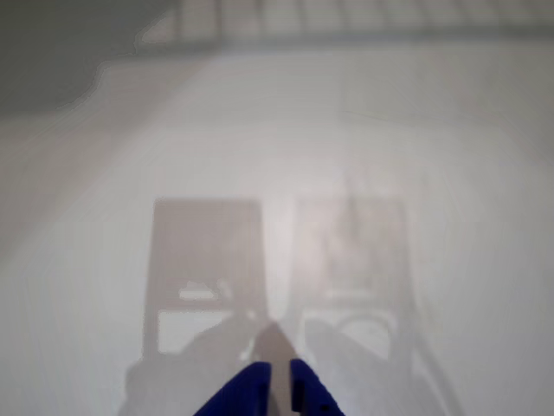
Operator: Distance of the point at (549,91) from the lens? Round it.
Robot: about 0.17 m
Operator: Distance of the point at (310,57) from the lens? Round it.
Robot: about 0.18 m
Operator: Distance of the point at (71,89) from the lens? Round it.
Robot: about 0.17 m
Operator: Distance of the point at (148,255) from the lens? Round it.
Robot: about 0.14 m
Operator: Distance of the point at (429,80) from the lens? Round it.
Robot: about 0.17 m
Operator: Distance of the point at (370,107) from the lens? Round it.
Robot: about 0.17 m
